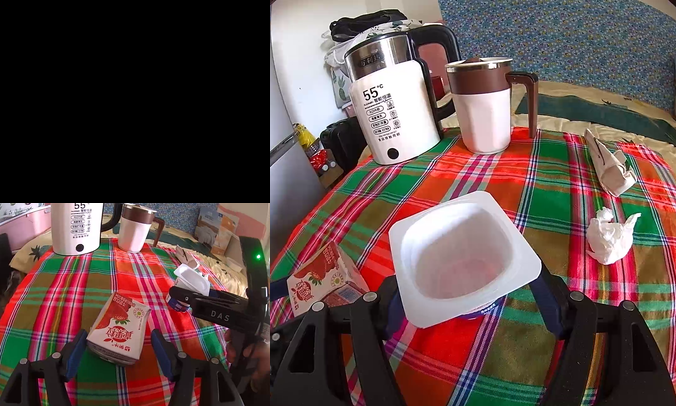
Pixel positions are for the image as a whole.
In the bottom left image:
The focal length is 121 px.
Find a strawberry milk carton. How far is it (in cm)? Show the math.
Position in the image: (119, 329)
Endpoints: (96, 319), (144, 338)
Size in the image = sqrt((144 - 96)^2 + (338 - 319)^2) = 52 px
True size ≈ 5.0 cm
Distance = focal length * true size / size in the image = 121 * 5.0 / 52 = 11.6 cm
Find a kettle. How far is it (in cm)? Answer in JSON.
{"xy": [78, 219], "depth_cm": 21.7}
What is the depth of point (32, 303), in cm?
15.5
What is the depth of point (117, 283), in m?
0.216
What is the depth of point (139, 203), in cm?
104.5
